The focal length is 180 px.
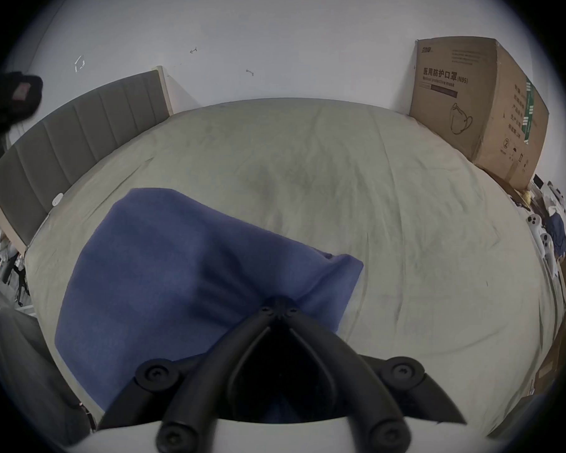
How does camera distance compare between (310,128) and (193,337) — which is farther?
(310,128)

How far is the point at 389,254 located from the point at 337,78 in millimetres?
1005

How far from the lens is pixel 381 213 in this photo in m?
0.177

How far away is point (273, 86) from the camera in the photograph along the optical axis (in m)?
0.786

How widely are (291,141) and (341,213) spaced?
7.91 inches

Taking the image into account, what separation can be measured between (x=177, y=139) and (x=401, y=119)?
0.845 metres

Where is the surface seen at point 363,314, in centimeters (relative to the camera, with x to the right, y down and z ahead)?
(5.9, 6.4, 11.0)

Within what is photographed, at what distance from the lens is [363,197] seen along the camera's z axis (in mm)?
194

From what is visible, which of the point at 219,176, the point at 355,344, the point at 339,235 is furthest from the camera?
the point at 219,176

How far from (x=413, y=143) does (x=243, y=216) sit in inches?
18.34

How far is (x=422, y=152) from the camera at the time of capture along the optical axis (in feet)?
1.009

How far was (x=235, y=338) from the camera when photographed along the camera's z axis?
66mm

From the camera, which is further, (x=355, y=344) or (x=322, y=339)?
(x=355, y=344)

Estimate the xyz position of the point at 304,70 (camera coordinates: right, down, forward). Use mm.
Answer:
(118, -825, 700)

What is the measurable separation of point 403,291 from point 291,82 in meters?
1.052

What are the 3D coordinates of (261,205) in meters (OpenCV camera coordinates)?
(-0.023, -0.022, 0.189)

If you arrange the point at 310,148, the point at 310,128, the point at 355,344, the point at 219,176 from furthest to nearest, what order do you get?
the point at 310,128 → the point at 310,148 → the point at 219,176 → the point at 355,344

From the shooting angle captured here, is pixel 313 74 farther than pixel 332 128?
Yes

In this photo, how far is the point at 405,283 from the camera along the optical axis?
12.2cm

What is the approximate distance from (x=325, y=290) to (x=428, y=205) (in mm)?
196

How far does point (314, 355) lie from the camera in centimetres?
5.8

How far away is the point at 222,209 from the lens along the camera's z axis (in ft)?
0.615

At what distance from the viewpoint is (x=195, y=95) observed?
83.4 centimetres
